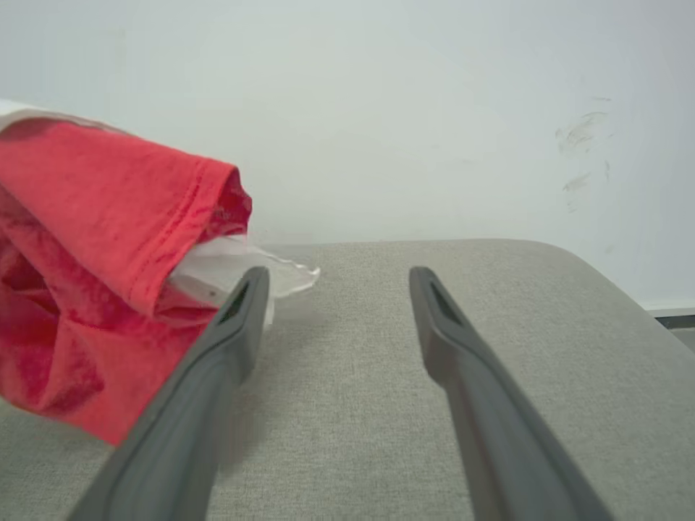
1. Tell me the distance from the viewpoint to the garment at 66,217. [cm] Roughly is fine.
14 cm
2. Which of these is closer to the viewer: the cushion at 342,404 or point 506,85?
the cushion at 342,404
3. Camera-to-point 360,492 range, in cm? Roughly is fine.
21 cm
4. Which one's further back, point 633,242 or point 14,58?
point 633,242
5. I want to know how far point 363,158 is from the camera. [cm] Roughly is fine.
60 cm
